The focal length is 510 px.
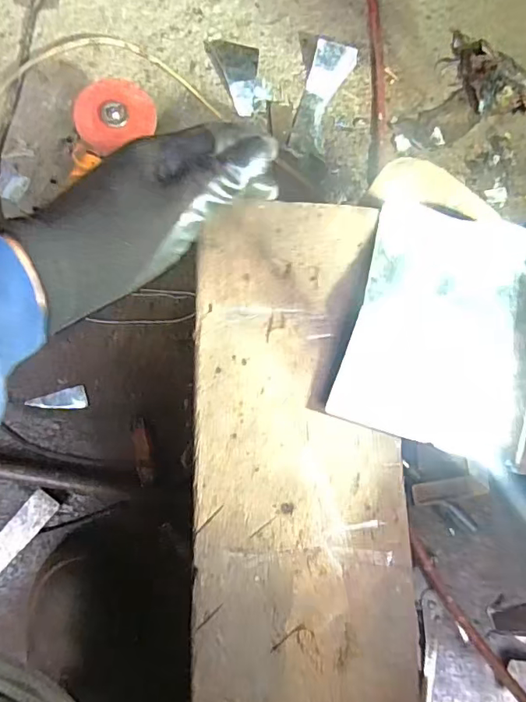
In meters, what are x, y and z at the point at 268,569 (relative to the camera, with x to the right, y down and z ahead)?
(0.004, 0.149, 0.349)

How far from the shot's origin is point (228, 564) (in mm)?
345

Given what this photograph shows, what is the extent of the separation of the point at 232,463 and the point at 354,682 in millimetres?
173

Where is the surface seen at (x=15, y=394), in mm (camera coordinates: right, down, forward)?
(-289, 51, 597)

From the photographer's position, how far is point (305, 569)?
35.2 centimetres

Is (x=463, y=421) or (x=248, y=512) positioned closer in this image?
(x=248, y=512)

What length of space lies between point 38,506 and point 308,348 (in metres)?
0.41

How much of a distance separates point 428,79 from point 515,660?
31.23 inches

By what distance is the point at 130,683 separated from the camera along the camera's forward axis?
0.54 metres

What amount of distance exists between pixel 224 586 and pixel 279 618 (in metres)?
0.04

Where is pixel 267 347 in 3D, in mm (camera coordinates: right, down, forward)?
(3, -3, 361)

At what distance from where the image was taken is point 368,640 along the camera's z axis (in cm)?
35.5

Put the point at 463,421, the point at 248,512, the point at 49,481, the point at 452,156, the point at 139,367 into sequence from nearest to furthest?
the point at 248,512
the point at 463,421
the point at 49,481
the point at 139,367
the point at 452,156

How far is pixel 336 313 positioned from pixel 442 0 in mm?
633

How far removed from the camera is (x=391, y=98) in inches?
27.97

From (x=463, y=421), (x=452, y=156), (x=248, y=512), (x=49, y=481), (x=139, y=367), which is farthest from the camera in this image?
(x=452, y=156)

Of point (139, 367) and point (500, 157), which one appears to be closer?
point (139, 367)

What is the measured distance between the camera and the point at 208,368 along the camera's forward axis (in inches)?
13.84

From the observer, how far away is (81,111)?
55.8 cm

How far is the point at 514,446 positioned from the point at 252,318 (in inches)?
8.44

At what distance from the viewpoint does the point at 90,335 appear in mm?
626

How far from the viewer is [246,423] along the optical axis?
354 millimetres

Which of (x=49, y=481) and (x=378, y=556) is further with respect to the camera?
(x=49, y=481)
